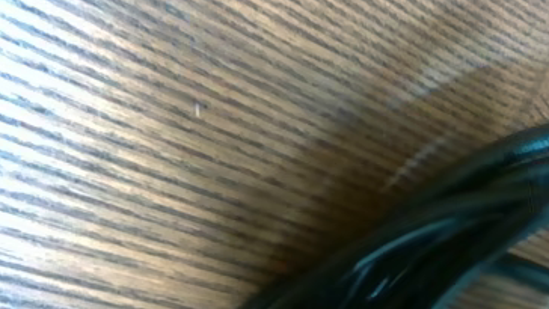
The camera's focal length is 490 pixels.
**Question:** What depth does the camera see the point at (80, 247) at?
(A) 45 mm (B) 128 mm (C) 64 mm (D) 90 mm
**Answer:** (D)

**Question:** How far from the point at (196, 11) is the point at (80, 247)?
(A) 46 mm (B) 22 mm
**Answer:** (A)

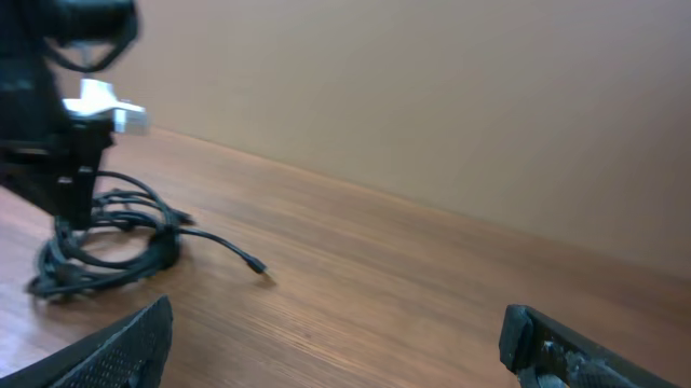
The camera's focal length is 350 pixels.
**Question:** What depth does the camera see the point at (51, 92) at?
(A) 266 mm (B) 144 mm
**Answer:** (A)

**Question:** How far from the point at (569, 95) is the point at (350, 348)?
(A) 475 mm (B) 299 mm
**Answer:** (A)

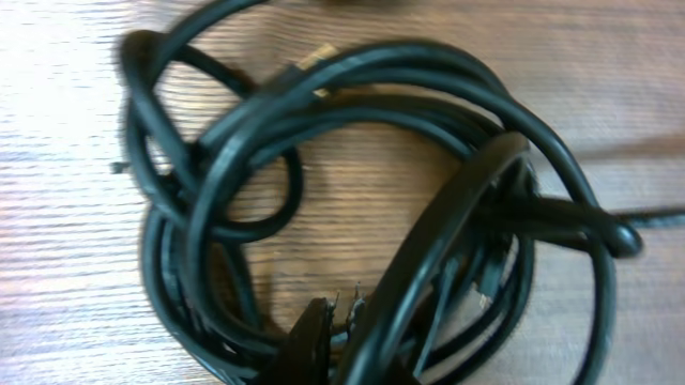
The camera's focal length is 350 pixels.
**Question:** What depth does the camera see the point at (454, 50) at?
(A) 32 mm (B) 104 mm (C) 57 mm
**Answer:** (B)

**Question:** How far from the point at (454, 50) is the point at (538, 37)?
(A) 45 mm (B) 209 mm (C) 97 mm
**Answer:** (A)

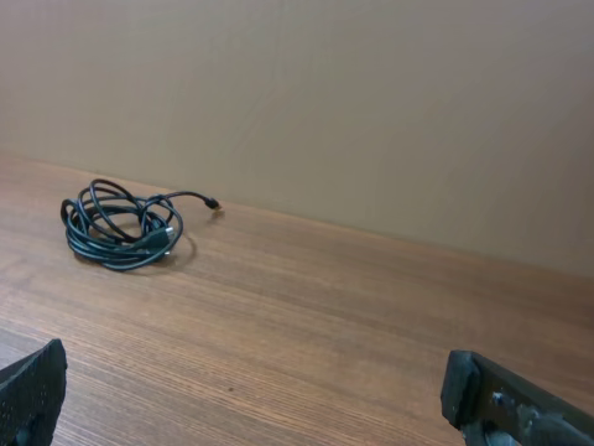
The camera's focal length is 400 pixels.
**Question:** What depth does the camera see the point at (258, 109) at?
(A) 615 mm (B) 1079 mm
**Answer:** (A)

**Question:** How far from the point at (467, 280) is the point at (479, 305)?
(A) 54 mm (B) 36 mm (C) 25 mm
**Answer:** (A)

